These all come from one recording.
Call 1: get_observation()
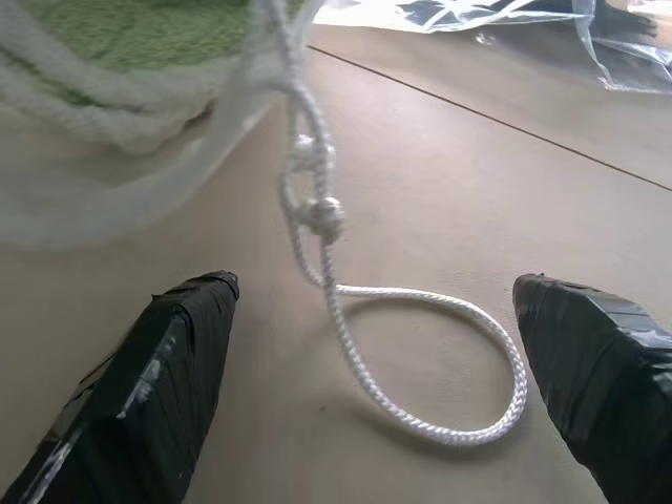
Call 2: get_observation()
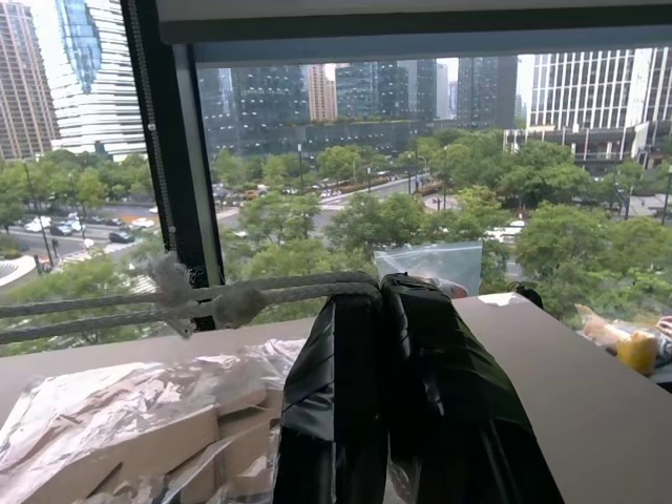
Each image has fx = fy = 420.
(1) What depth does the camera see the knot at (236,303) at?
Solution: 8.5 cm
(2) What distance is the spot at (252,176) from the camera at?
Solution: 83.6 cm
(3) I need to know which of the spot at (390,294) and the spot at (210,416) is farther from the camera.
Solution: The spot at (210,416)
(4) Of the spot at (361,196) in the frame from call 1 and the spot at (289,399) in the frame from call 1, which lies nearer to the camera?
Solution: The spot at (289,399) in the frame from call 1
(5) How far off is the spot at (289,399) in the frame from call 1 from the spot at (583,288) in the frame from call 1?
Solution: 6.6 cm
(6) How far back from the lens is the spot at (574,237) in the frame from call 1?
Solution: 14.3 cm
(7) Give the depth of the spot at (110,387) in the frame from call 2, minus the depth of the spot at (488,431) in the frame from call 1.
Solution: 30.7 cm
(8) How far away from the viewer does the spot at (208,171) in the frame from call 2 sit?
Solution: 81.3 cm
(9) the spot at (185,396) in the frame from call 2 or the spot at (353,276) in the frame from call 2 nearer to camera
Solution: The spot at (353,276) in the frame from call 2
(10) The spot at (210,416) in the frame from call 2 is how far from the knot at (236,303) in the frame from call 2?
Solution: 27.7 cm
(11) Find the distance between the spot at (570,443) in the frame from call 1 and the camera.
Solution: 7.4 cm
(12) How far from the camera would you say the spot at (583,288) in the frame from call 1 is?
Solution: 8.2 cm
